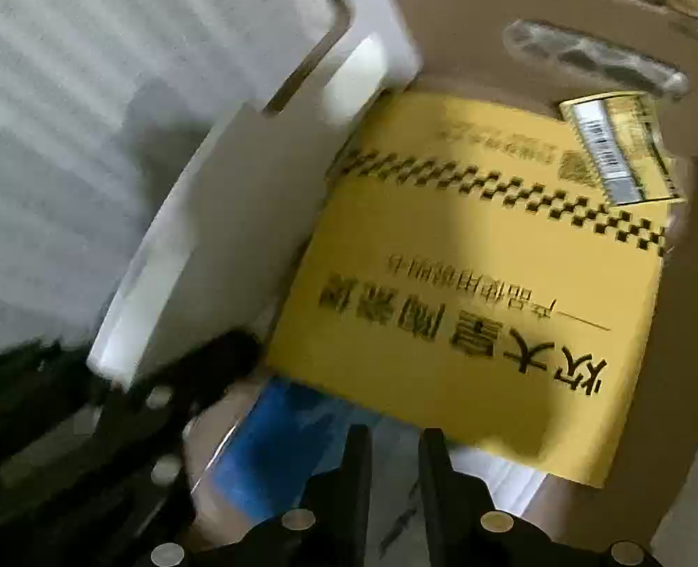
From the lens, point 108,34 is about 241 mm away.
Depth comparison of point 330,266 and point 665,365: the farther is point 330,266.
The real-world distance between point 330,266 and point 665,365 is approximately 117 mm.
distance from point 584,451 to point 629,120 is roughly 116 mm
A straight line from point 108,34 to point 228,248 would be 244 mm long.
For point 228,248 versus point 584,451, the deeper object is point 228,248.
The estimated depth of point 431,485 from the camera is 88 mm.
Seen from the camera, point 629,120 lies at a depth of 122 mm.
